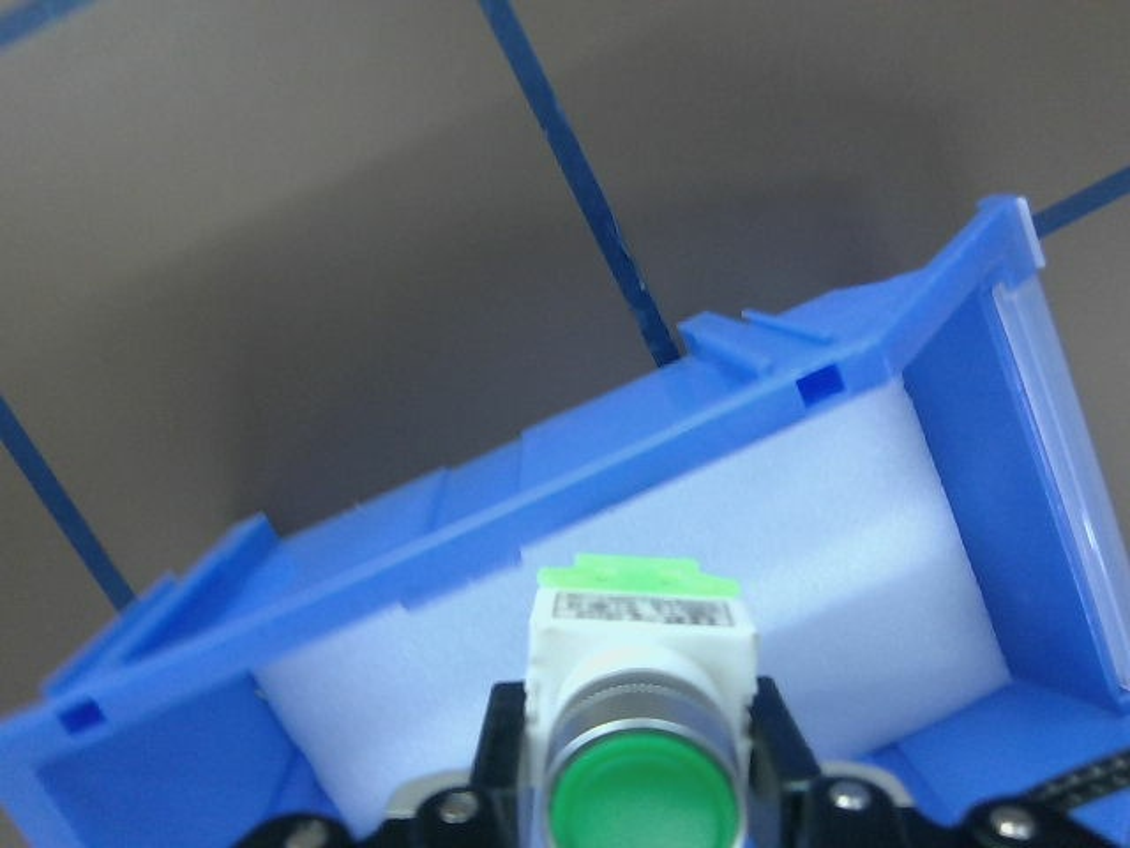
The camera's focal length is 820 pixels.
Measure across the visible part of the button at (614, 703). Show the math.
Real size ~ 3.9 cm
Edges: (524, 700), (746, 709)
Size in the image = sqrt((746 - 524)**2 + (709 - 700)**2) = 222 px
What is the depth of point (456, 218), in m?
0.312
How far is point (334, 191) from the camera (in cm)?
30.7
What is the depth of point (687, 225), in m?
0.316
